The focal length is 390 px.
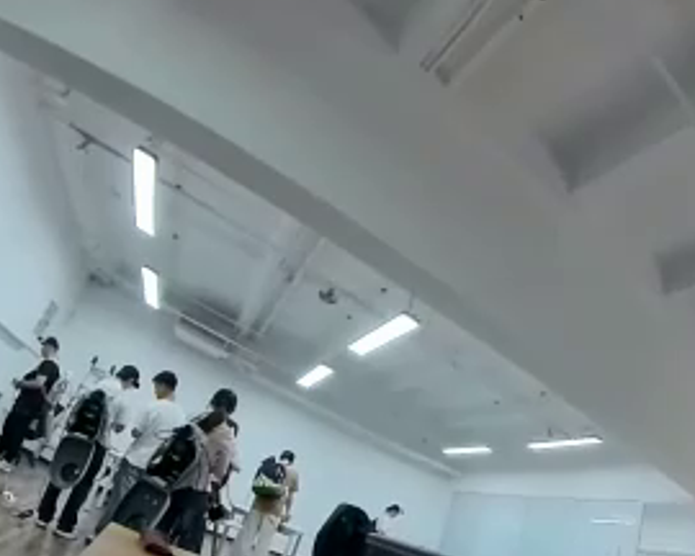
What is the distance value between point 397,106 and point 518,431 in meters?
4.82

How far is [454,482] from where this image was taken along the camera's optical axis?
17.242 feet

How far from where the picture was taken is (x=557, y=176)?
2642mm

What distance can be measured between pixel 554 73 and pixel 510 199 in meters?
0.91

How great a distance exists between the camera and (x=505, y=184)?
2347 mm

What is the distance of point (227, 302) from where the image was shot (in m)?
5.84

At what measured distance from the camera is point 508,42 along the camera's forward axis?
7.362 ft

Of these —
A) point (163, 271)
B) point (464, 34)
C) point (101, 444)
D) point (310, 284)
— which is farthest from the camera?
point (163, 271)

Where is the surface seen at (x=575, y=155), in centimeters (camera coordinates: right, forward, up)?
(160.8, 261.5, 98.9)

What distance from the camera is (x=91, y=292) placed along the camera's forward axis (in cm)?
585.2

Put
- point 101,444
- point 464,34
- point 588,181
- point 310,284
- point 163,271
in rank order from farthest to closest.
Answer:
point 163,271 > point 310,284 > point 101,444 > point 588,181 > point 464,34

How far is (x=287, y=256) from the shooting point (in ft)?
14.78

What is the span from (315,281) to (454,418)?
115.31 inches

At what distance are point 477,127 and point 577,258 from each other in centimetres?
111.2

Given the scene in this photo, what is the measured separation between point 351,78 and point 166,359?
5131 mm

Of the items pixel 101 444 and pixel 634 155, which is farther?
pixel 101 444

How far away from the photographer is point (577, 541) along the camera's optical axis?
12.531 feet

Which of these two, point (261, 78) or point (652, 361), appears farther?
point (652, 361)

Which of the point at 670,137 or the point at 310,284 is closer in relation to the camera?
the point at 670,137

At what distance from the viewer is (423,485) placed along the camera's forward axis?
5.17 metres

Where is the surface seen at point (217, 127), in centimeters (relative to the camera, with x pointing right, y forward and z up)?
(-55.8, 172.1, 65.0)

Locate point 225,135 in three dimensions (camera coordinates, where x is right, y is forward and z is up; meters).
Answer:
(-0.523, 1.720, 0.614)

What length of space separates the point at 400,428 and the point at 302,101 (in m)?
4.87
